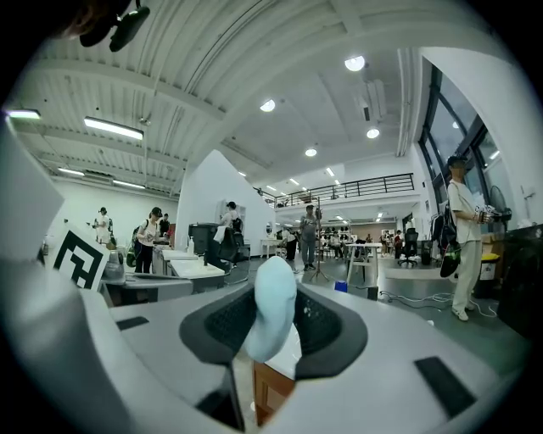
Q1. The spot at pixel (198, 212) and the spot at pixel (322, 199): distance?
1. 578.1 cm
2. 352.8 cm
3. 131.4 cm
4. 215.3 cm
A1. 1.

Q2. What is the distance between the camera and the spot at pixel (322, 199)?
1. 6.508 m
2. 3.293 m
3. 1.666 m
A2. 1.

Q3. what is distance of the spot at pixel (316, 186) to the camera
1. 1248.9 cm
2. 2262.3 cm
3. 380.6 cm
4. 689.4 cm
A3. 4.

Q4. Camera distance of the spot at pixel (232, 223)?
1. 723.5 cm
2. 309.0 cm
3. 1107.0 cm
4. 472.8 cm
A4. 2.

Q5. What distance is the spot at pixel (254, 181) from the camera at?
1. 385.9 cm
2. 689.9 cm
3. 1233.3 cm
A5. 2.

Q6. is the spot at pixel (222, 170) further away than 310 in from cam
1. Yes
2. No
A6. 2.

